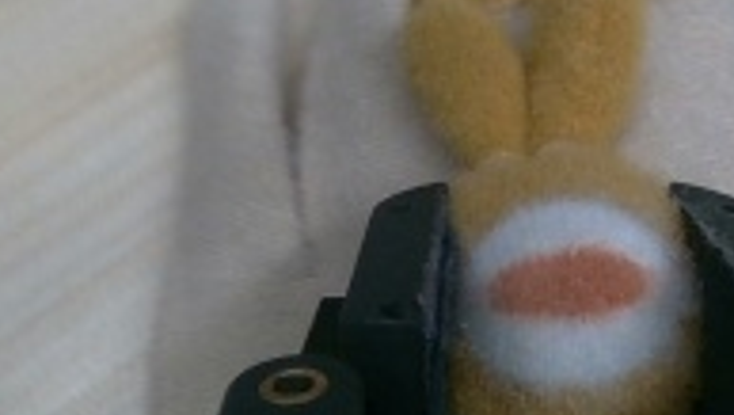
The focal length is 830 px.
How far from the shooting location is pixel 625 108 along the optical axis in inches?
4.57

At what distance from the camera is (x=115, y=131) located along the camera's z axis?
152 mm

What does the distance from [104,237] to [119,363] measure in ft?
0.071

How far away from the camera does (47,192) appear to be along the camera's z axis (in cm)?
14.9

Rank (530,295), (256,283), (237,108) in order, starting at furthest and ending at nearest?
(237,108), (256,283), (530,295)

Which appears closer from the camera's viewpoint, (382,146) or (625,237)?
(625,237)

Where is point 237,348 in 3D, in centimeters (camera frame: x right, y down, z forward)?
(-1.7, 2.0, 11.9)

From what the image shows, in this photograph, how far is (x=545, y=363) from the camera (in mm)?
83

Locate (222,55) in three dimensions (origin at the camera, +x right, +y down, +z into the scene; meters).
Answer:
(-0.025, -0.027, 0.151)

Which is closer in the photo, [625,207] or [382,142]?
[625,207]

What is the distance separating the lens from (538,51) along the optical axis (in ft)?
0.383

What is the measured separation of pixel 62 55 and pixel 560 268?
4.31 inches

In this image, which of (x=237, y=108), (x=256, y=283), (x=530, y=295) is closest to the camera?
(x=530, y=295)

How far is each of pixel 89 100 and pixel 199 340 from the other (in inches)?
2.10

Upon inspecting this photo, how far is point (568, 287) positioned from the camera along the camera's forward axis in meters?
0.085

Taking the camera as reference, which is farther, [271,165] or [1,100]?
[1,100]

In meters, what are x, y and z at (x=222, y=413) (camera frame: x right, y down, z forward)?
(-0.011, 0.017, 0.069)

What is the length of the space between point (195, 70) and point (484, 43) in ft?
0.198

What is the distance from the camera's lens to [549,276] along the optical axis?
0.284 feet

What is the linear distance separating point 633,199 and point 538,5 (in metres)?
0.043

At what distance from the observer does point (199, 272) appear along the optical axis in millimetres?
128

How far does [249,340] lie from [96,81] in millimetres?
65

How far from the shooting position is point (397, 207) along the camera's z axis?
0.097 m
